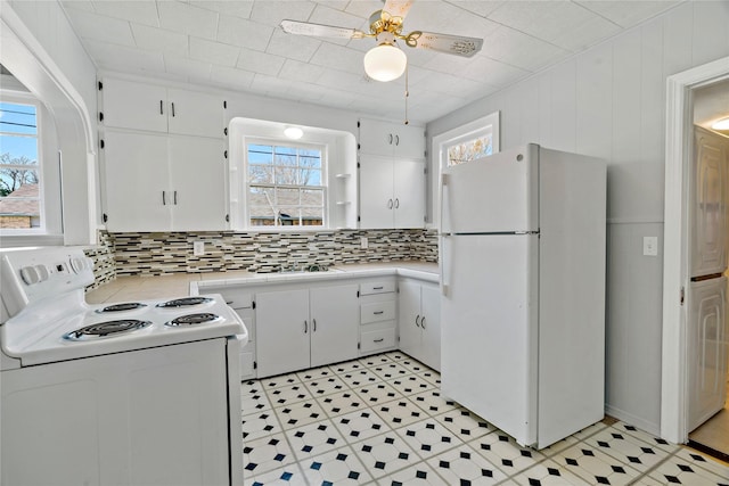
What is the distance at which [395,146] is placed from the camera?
3.67m

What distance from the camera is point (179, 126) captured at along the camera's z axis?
107 inches

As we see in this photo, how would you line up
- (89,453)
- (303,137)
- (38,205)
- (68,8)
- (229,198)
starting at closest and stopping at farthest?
(89,453) < (68,8) < (38,205) < (229,198) < (303,137)

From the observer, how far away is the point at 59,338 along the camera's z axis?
1.12 meters

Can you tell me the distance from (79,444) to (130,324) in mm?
381

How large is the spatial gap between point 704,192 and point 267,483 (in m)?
2.84

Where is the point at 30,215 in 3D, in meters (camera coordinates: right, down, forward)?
(-2.16, -0.18, 2.20)

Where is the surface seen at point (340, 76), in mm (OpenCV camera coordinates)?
(-189, -1285, 2635)

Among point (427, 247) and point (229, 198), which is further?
point (427, 247)

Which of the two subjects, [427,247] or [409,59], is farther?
[427,247]

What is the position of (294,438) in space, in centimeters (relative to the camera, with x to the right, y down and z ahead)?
(-41, 114, 199)

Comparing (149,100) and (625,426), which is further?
(149,100)

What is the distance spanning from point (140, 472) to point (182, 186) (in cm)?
214

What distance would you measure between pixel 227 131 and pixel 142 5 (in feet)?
3.72

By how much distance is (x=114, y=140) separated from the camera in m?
2.51

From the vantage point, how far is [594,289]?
2.05 meters

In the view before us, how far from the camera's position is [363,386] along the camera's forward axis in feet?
8.64

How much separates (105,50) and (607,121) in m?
3.27

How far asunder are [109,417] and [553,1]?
266 cm

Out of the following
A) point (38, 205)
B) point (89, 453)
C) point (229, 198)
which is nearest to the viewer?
point (89, 453)

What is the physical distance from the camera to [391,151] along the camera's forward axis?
3.64 meters

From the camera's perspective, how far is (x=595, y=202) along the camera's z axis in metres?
2.04

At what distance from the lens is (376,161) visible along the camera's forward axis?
3562 millimetres
